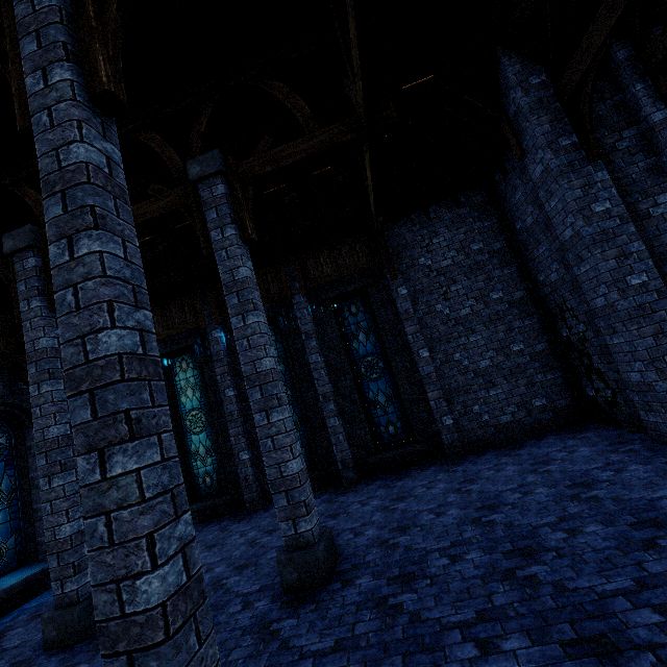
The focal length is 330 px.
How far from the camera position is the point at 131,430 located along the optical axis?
7.50ft

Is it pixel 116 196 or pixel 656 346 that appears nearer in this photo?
pixel 116 196

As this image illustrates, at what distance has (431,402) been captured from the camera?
9.31 metres

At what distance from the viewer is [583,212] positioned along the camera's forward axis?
6.27 meters

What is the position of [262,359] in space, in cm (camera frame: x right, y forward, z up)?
(-115, 537, -41)

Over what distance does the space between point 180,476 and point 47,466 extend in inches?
196

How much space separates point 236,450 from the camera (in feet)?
33.1

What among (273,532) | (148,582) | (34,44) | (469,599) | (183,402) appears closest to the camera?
(148,582)

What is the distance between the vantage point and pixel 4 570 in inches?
306

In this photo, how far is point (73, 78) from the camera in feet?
9.37

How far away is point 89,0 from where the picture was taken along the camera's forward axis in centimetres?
307

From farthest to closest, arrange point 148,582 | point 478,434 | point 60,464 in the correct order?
point 478,434, point 60,464, point 148,582

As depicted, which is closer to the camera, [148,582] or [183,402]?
[148,582]

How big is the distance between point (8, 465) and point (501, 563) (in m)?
11.3

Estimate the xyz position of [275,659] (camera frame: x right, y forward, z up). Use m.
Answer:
(-0.62, 3.55, -3.47)

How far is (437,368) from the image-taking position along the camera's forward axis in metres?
9.48

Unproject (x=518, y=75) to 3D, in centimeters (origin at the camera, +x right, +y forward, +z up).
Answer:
(380, 686, 531)

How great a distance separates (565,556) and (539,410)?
19.1 feet

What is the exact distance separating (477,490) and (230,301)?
5.79 meters

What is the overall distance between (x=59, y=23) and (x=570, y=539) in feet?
24.8

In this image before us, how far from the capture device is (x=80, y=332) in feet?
7.93

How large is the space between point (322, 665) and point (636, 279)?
744cm
